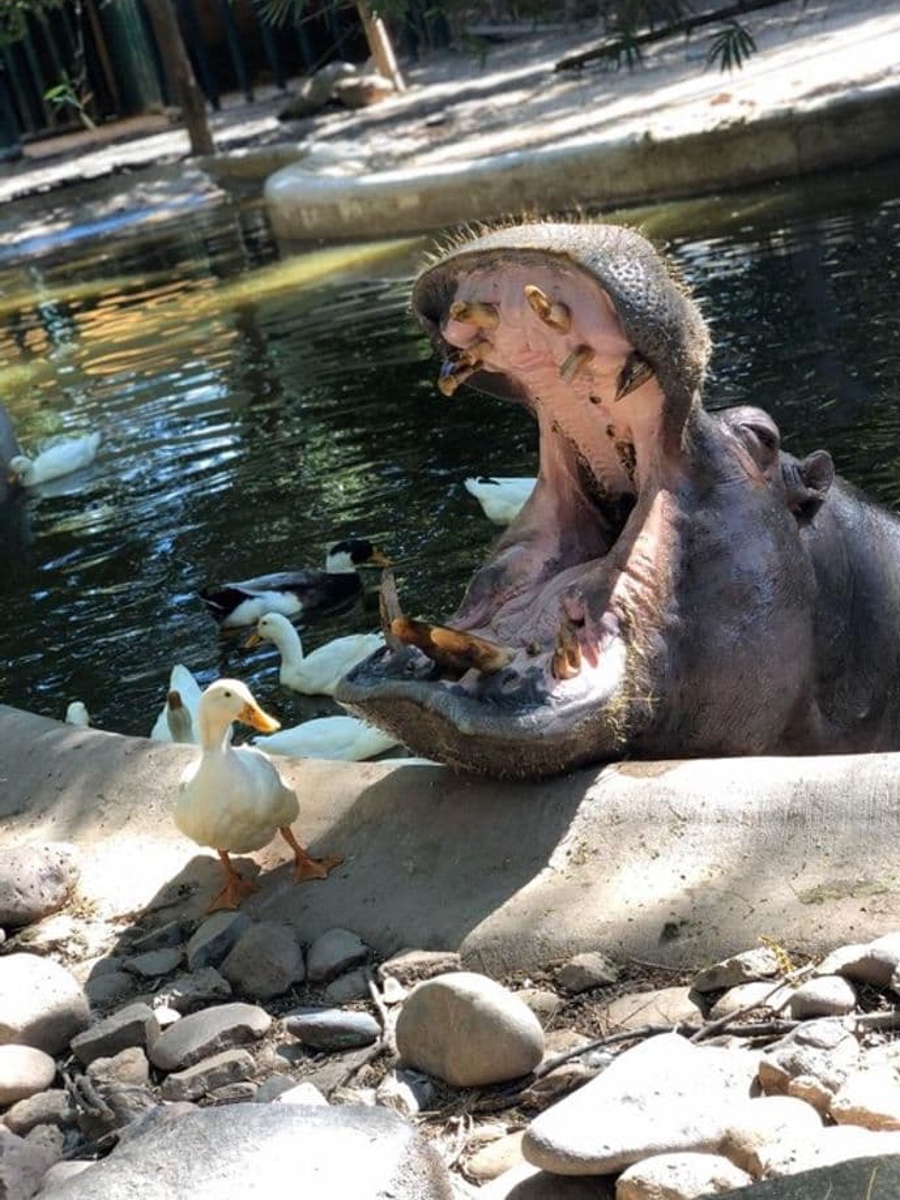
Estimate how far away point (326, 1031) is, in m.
2.87
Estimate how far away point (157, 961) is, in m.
3.33
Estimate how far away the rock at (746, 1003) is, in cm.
268.8
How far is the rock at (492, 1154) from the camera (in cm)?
244.5
